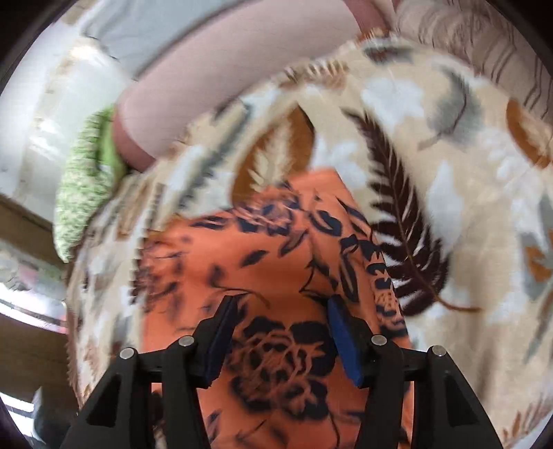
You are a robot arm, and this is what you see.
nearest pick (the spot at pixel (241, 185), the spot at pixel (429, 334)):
the spot at pixel (429, 334)
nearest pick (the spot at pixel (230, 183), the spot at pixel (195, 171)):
the spot at pixel (230, 183)
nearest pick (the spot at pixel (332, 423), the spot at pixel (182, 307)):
the spot at pixel (332, 423)
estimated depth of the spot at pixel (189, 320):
150 mm
